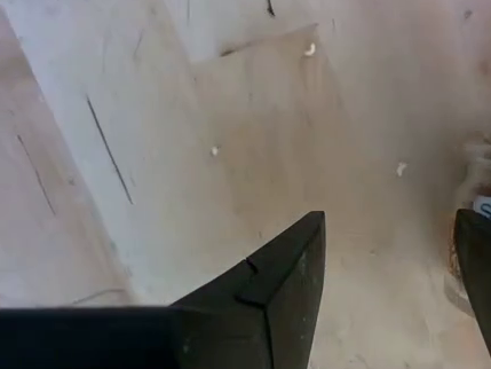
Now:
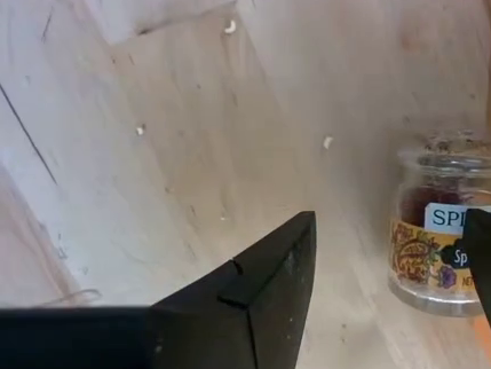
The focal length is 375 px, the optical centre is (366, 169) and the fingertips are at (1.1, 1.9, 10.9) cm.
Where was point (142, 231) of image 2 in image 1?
[208, 251]
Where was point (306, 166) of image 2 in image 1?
[376, 191]
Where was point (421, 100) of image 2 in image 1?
out of view
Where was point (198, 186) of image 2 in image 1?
[267, 206]
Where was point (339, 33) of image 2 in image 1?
[416, 58]
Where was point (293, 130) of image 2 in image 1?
[365, 153]
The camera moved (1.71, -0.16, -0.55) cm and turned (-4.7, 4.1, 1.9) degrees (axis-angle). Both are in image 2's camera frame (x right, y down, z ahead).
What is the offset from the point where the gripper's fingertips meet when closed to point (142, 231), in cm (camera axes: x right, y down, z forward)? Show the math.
Match in image 1: (208, 251)
Lens distortion: small
Without the rotation = (208, 251) rotated by (4.7, -4.1, -1.9) degrees = (180, 227)
Shift in x = 180 - 142 = 38 px
Pixels from centre = 180 - 366 = -186 px
Depth = (focal length * move right - pixels from centre * move ahead) / shift = (375 * 1.71 - (-186) * (-0.55)) / 38 = (641.25 - 102.3) / 38 = 538.95 / 38 = 14.2 cm
Right of the camera = (x - centre x) * depth / focal length = (142 - 366) * 14.2 / 375 = -8.5 cm
Down from the camera = (y - centre y) * depth / focal length = (231 - 169) * 14.2 / 375 = 2.3 cm
Offset = (right, down, depth) - fingertips = (-8.5, 2.3, 14.2) - (1.1, 1.9, 10.9) = (-9.6, 0.4, 3.3) cm
Would closing now pinch that exact spot? no
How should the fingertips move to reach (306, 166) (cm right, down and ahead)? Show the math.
Match in image 1: (376, 191)
Lens distortion: small
Without the rotation = (376, 191) rotated by (4.7, -4.1, -1.9) degrees = (349, 160)
Shift in x = 349 - 306 = 43 px
Pixels from centre = 349 - 366 = -17 px
Depth = (focal length * move right - pixels from centre * move ahead) / shift = (375 * 1.71 - (-17) * (-0.55)) / 43 = (641.25 - 9.35) / 43 = 631.9 / 43 = 14.7 cm
Right of the camera = (x - centre x) * depth / focal length = (306 - 366) * 14.7 / 375 = -2.4 cm
Down from the camera = (y - centre y) * depth / focal length = (166 - 169) * 14.7 / 375 = -0.1 cm
Offset = (right, down, depth) - fingertips = (-2.4, -0.1, 14.7) - (1.1, 1.9, 10.9) = (-3.5, -2.0, 3.8) cm
Would closing now pinch that exact spot? no
